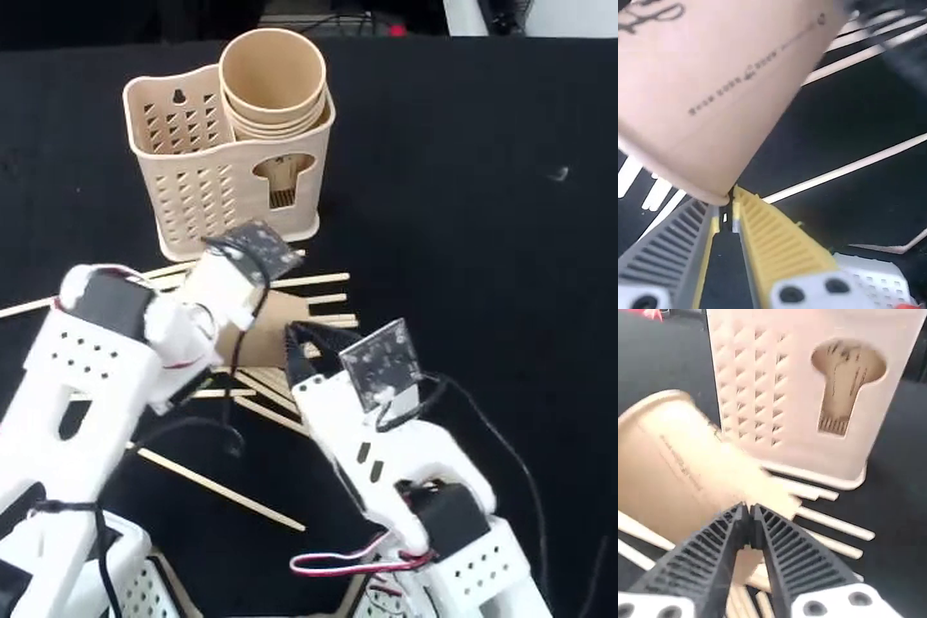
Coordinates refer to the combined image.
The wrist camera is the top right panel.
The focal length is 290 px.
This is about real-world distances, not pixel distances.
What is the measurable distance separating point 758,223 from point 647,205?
15.2cm

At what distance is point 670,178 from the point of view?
0.088 metres

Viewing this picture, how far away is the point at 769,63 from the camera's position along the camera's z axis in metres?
0.100

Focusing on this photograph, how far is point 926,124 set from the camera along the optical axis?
0.679 ft

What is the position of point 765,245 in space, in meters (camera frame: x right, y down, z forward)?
(-0.002, 0.030, 0.096)

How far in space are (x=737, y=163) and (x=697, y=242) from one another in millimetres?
32

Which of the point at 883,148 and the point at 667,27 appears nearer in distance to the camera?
the point at 667,27

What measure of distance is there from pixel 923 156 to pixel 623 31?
20.2 cm

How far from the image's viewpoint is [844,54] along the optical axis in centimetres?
19.2

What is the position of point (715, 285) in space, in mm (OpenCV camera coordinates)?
(-49, 113, 252)

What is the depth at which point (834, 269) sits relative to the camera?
8.6cm

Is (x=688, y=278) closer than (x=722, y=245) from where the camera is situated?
Yes

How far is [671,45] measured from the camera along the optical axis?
85 millimetres

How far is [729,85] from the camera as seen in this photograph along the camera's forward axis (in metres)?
0.094

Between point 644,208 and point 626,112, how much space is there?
166 mm

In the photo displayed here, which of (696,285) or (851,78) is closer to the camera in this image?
(696,285)

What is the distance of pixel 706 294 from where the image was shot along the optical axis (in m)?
0.258

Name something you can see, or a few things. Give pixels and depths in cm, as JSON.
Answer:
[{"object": "brown paper cup", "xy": [697, 84], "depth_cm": 8.9}]
